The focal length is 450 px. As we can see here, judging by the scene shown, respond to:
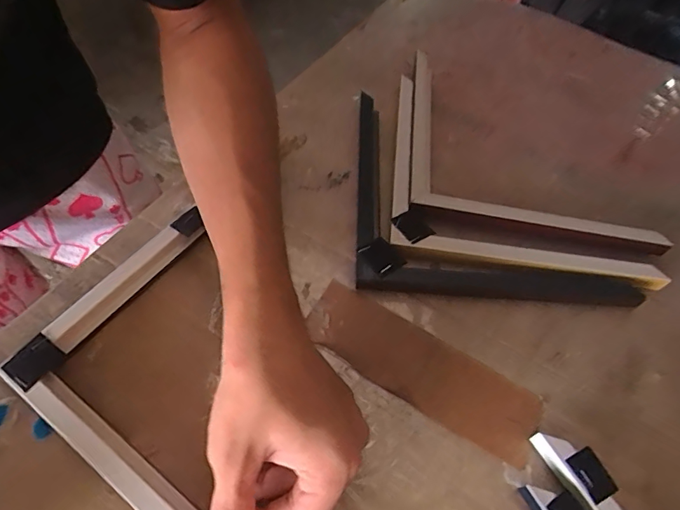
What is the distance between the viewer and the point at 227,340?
21.5 cm

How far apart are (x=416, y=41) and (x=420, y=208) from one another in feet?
0.874

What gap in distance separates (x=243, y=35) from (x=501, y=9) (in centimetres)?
37.9

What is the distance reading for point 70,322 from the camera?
0.284 m

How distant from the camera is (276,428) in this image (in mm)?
199

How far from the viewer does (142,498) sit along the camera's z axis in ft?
0.766

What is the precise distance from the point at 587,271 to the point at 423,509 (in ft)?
0.656

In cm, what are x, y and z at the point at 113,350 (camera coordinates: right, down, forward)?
(-14.9, 6.3, 29.5)

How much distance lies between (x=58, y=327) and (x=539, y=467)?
0.306 meters

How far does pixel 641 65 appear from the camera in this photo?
49.7 cm

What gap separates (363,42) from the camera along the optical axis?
525 mm

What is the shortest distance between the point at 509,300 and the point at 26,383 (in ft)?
1.033

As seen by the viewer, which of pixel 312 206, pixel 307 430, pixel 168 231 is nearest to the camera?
pixel 307 430

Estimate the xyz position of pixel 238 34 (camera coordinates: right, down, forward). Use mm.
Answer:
(-66, -144, 291)

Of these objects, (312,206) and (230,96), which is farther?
(312,206)

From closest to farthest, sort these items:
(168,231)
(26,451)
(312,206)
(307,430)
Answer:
(307,430) < (26,451) < (168,231) < (312,206)

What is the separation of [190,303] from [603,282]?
0.978 feet

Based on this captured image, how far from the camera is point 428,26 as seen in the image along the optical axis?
505 millimetres

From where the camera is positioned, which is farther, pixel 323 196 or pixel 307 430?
pixel 323 196

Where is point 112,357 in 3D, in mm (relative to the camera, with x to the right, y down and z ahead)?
(-149, 67, 292)

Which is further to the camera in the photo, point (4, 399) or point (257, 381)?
point (4, 399)

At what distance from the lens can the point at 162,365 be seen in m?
0.300

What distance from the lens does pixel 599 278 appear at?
1.061 ft
